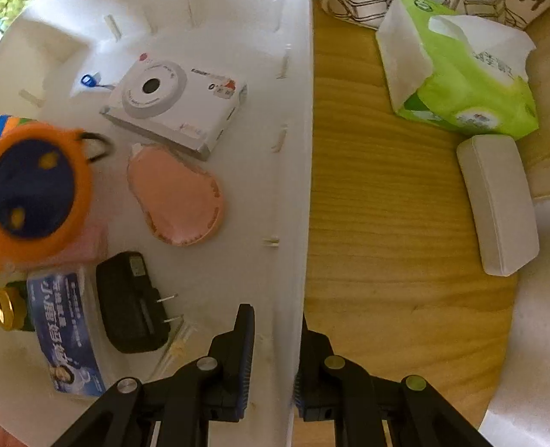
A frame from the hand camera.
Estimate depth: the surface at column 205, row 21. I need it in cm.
17.1 centimetres.
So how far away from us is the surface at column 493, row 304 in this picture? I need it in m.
0.163 metres.
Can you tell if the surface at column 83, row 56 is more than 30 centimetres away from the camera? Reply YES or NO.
NO.
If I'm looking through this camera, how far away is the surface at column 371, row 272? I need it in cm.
16.1 centimetres.
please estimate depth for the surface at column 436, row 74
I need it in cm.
12.1 centimetres.
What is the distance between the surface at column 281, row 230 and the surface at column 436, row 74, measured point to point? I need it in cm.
14.0 centimetres.
